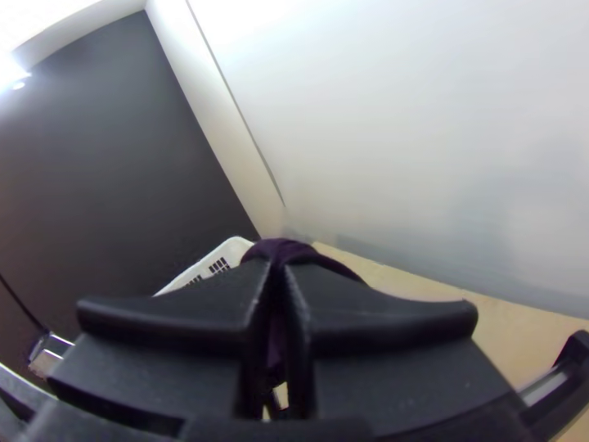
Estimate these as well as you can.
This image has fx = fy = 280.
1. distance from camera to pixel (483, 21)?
Pixel (483, 21) appears at a camera distance of 29.0cm.
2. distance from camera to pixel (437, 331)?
Pixel (437, 331) appears at a camera distance of 4.1cm.
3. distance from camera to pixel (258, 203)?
Pixel (258, 203) appears at a camera distance of 153.5cm.
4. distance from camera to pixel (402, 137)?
Pixel (402, 137) appears at a camera distance of 59.3cm.
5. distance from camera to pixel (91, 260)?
Pixel (91, 260) appears at a camera distance of 130.5cm.
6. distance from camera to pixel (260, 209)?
Pixel (260, 209) appears at a camera distance of 156.4cm.
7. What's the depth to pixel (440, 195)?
From where the picture was taken, pixel (440, 195) is about 60.9cm away.
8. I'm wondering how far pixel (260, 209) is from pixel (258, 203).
Going straight from pixel (258, 203) to pixel (260, 209) covers 4.3cm.
